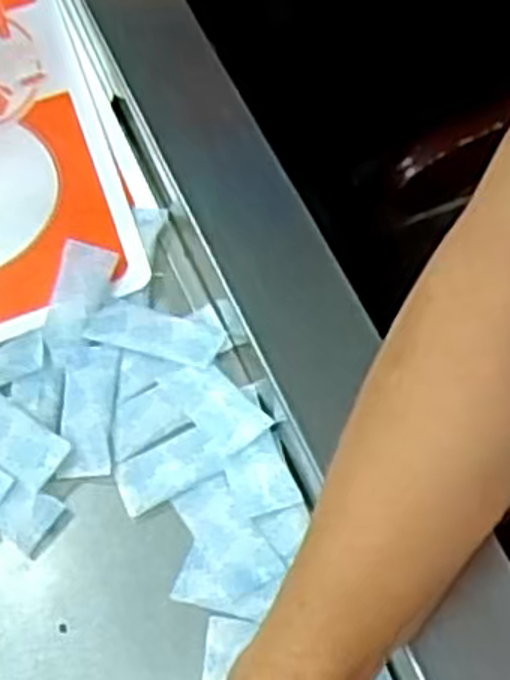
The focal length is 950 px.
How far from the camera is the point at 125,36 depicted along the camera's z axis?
51.4 centimetres

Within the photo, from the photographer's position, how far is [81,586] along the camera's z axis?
0.434 m

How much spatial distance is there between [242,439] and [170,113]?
0.549 feet

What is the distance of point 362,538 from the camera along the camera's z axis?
303 mm

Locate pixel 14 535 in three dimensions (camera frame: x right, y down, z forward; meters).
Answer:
(-0.116, 0.094, 0.447)

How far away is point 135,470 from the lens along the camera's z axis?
1.487 feet

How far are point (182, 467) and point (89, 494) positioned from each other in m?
0.048

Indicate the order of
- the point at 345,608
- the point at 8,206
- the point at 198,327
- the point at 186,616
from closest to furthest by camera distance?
the point at 345,608 → the point at 186,616 → the point at 198,327 → the point at 8,206

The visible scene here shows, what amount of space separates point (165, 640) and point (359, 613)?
143 millimetres

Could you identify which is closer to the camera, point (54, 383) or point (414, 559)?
point (414, 559)

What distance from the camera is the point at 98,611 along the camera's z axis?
425 millimetres

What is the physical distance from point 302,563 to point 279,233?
17.1 cm

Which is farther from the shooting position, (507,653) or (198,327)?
(198,327)

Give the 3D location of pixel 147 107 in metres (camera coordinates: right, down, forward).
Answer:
(-0.054, -0.115, 0.486)

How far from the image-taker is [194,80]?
0.489m

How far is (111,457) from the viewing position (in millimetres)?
457

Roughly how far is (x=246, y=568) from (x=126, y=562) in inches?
2.37

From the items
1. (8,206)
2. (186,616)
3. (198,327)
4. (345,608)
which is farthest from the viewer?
(8,206)

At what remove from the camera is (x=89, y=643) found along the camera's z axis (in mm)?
418

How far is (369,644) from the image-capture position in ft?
0.992

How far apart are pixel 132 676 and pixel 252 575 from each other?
2.72 inches

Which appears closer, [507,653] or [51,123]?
[507,653]

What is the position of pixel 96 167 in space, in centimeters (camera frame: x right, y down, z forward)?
(-8.9, -9.6, 53.9)
